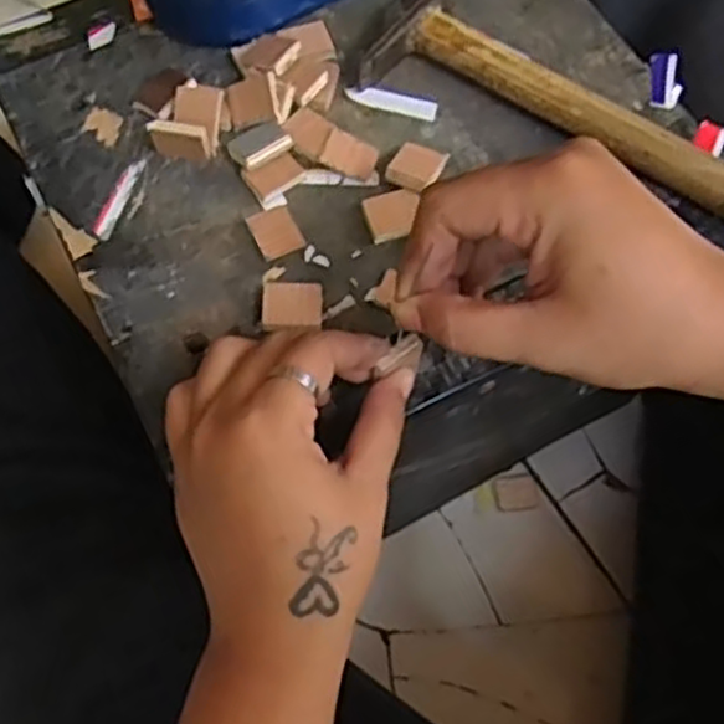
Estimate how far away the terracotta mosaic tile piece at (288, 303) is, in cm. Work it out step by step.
Endpoints: (261, 305), (322, 305)
Real size ≈ 2.5 cm
Size in the image = 322 − 261 = 61 px
Focal length ≈ 850 px
Depth = focal length × real size ÷ size in the image = 850 × 2.5 ÷ 61 = 34.8 cm
